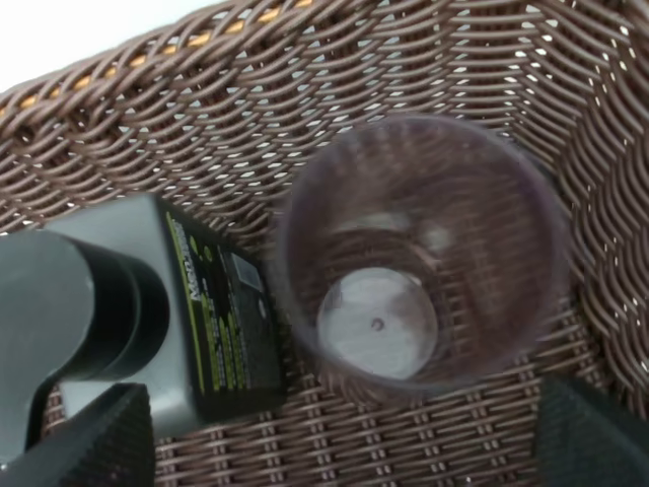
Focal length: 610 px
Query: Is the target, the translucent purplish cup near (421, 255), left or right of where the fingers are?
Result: right
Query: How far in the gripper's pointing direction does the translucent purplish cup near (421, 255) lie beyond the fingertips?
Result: 12.9 centimeters
